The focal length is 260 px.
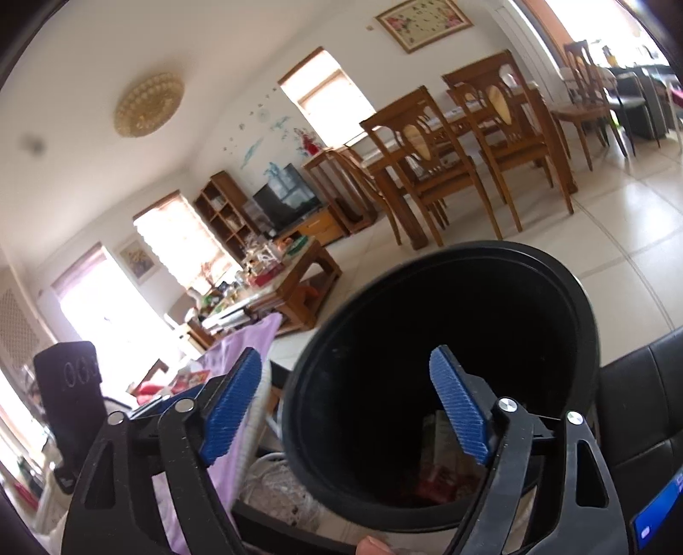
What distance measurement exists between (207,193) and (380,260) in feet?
11.102

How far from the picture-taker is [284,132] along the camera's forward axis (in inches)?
128.36

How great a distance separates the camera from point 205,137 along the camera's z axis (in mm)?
3584

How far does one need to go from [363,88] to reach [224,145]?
7.981 ft

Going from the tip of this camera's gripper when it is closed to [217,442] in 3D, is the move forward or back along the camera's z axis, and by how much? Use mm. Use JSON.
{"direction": "back", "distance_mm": 62}

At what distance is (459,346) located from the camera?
324mm

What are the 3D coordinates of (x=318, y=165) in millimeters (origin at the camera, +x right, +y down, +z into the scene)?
(-305, -1526, 3099)

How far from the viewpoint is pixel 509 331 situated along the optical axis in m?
0.266

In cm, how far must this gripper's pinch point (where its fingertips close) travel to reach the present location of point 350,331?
18.5

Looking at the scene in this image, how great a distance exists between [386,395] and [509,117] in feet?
4.966

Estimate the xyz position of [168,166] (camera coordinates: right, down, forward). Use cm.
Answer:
(-299.9, -206.4, 351.2)

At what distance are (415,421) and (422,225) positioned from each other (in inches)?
81.92

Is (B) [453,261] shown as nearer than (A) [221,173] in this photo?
Yes

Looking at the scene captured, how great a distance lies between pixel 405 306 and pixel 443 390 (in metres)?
0.230

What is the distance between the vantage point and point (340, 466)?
7.81 inches

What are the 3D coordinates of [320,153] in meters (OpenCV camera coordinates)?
(-0.258, -1.575, 2.887)

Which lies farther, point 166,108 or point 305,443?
point 166,108

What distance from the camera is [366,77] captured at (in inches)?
99.19

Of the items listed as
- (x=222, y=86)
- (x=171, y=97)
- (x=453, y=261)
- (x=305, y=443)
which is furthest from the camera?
(x=222, y=86)

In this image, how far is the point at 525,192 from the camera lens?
63.73 inches

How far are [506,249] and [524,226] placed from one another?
153.3 cm

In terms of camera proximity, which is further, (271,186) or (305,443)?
(271,186)

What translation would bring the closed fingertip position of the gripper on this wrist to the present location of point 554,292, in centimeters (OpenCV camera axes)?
(18.8, -3.1, 5.2)

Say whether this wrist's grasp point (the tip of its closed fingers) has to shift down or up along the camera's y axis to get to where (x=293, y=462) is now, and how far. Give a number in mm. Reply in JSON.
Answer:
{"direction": "down", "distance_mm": 100}

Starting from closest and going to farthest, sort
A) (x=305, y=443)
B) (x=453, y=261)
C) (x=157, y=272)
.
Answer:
(x=305, y=443) < (x=453, y=261) < (x=157, y=272)

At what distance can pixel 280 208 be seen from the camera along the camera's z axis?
3731mm

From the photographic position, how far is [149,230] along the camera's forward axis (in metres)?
3.314
